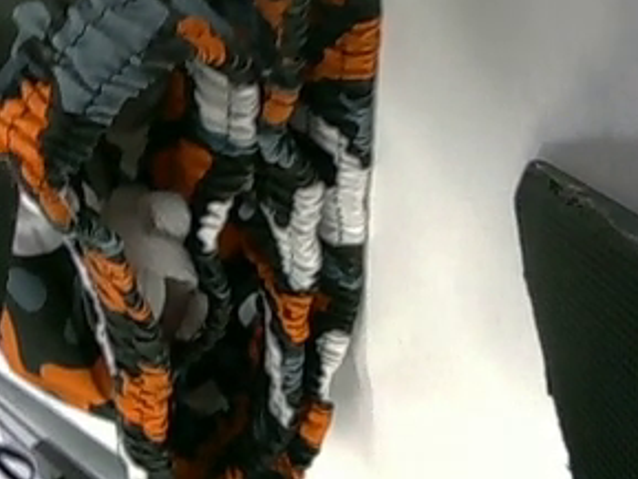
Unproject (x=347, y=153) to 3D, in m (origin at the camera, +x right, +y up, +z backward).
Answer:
(0.005, 0.017, -0.173)

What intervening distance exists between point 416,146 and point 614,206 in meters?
0.058

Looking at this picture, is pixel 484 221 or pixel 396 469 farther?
pixel 396 469

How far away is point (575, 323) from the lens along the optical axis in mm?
122

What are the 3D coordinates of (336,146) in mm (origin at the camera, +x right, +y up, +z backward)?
(3, 18, -172)

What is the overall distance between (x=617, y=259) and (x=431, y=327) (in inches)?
3.34

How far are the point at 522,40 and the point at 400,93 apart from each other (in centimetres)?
3.3

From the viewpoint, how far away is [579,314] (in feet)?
0.396

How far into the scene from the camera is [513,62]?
14.4 cm

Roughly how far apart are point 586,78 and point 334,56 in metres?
0.047

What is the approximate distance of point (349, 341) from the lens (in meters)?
0.221

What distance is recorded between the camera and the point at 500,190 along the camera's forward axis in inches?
6.22

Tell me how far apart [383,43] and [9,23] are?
70 millimetres

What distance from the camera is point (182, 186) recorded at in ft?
0.555

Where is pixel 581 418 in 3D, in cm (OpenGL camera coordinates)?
(3.5, -2.4, -12.2)

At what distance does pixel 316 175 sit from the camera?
17.5cm

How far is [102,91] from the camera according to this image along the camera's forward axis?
5.58 inches

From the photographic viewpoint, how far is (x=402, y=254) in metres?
0.189
